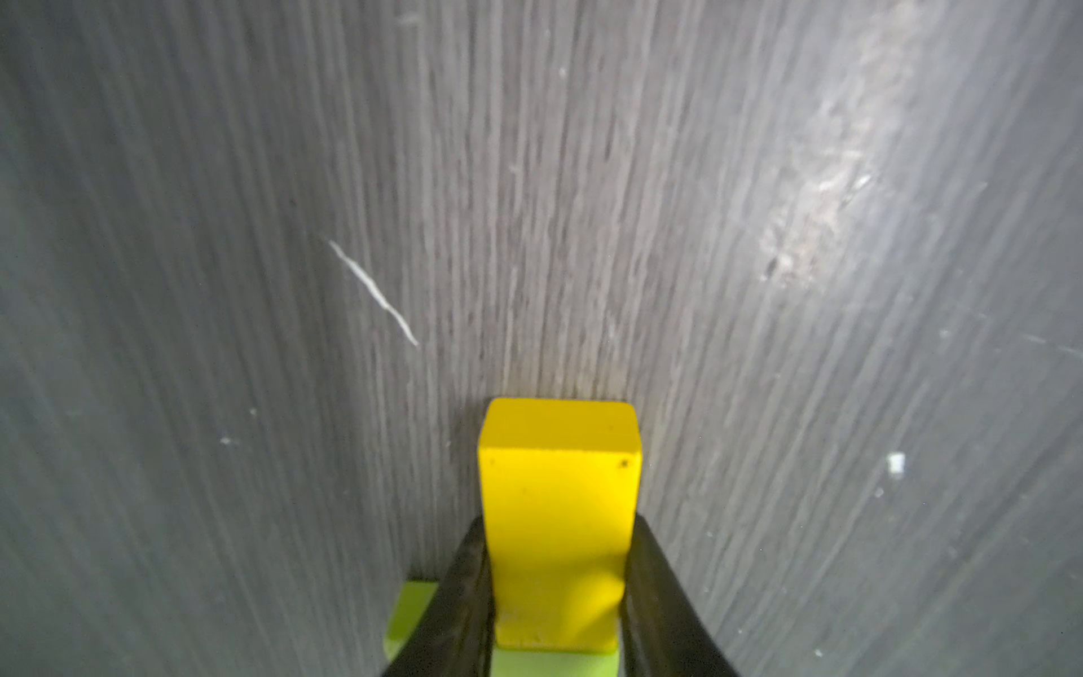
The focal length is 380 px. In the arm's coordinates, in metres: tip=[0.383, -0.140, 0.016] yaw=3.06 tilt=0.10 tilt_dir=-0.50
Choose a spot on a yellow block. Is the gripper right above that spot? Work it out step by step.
Yellow block: pixel (558, 449)
Spot straight below the gripper: (552, 539)
Offset right in the image ≈ 0.003 m
Offset up in the image ≈ 0.039 m
Image right, in the arm's axes = (cos(yaw), sin(yaw)) = (cos(3.06), sin(3.06)) = (-0.997, 0.082)
Image up, in the arm's axes = (-sin(yaw), cos(yaw)) = (-0.082, -0.997)
Move = offset right × image right + offset up × image up = 0.003 × (-0.997, 0.082) + 0.039 × (-0.082, -0.997) = (-0.006, -0.039) m
Target = tip + move = (0.383, -0.140) + (-0.006, -0.039) = (0.377, -0.179) m
Length of the move = √((-0.006)² + (-0.039)²) = 0.039 m
Lined up (within 0.02 m)? 0.039 ≥ 0.02, so no
